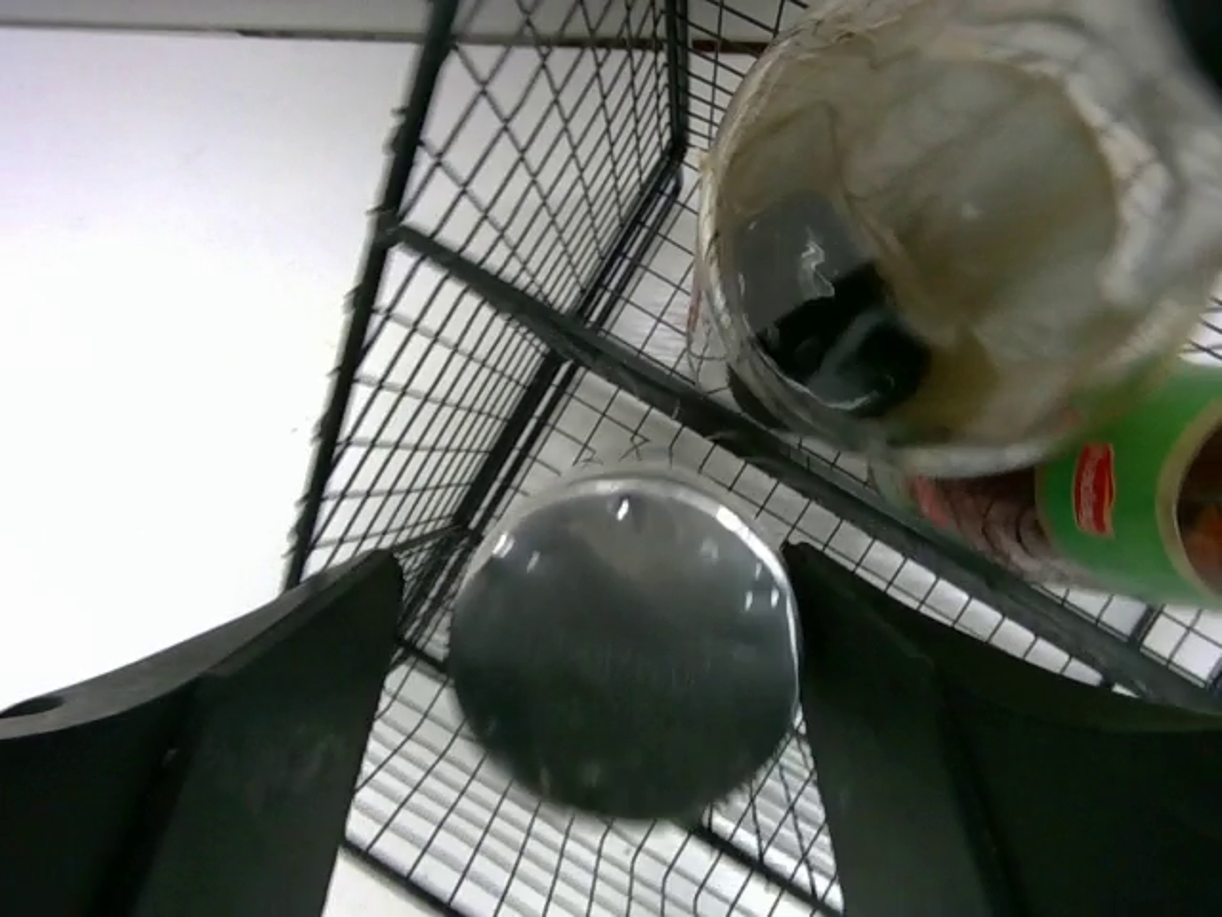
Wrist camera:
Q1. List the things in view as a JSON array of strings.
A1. ["black wire mesh basket with a divider", "round object with a shiny dark grey top", "cloudy clear round container", "container with a green label", "two dark gripper fingers", "white surface"]

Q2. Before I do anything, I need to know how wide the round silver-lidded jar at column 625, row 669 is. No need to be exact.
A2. Around 5cm, I'd say.

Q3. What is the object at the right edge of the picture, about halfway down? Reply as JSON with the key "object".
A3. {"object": "container with a green label and a small red logo"}

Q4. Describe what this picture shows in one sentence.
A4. A gripper's two dark fingers are on either side of a round object with a shiny dark grey top in a black wire mesh basket, with a cloudy clear container and a green-labelled container nearby.

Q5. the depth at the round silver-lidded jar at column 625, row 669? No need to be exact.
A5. I'd estimate 11cm.

